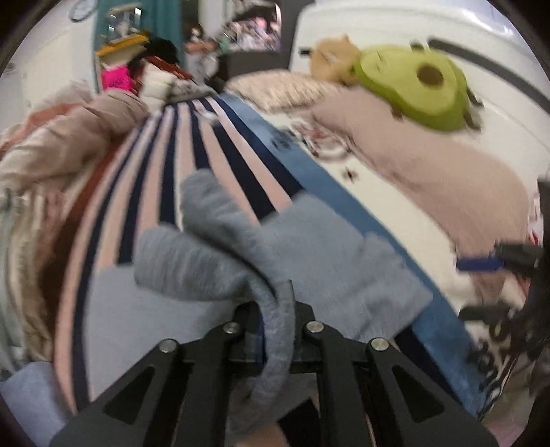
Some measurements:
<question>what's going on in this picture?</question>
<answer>a dark gripper is over some grey-blue clothing laid out on a striped bed, with pillows and plush toys farther back.</answer>
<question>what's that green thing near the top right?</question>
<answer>an avocado-shaped plush</answer>
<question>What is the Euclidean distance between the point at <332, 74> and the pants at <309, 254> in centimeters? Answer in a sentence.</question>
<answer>They're about 84.2 centimeters apart.</answer>
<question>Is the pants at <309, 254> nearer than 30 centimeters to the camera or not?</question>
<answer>Yes.</answer>
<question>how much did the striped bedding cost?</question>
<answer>can't tell the price from a photo.</answer>
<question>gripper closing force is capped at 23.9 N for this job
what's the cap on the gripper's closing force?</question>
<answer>23.9 N</answer>
